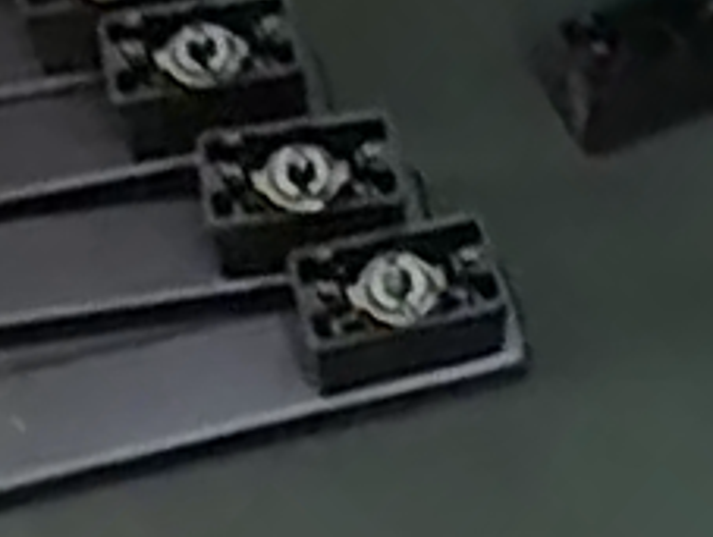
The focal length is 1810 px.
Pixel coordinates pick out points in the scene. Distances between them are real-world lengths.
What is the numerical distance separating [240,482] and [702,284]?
0.462 feet

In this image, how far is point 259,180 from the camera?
484mm

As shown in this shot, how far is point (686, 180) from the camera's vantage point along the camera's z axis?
20.67 inches

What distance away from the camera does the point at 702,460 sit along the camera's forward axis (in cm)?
48.3

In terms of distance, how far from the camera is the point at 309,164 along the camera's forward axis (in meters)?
0.484

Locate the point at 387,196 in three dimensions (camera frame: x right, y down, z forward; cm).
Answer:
(0.8, -1.9, 47.9)

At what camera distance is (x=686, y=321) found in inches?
19.78

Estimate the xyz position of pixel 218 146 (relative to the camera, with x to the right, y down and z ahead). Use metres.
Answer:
(-0.036, -0.032, 0.485)

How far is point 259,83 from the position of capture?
0.498 meters

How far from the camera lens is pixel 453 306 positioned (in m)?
0.460

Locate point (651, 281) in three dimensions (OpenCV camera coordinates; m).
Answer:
(0.084, 0.003, 0.509)

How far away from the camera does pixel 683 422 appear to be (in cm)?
48.8

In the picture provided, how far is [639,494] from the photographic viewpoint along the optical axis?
1.577 ft
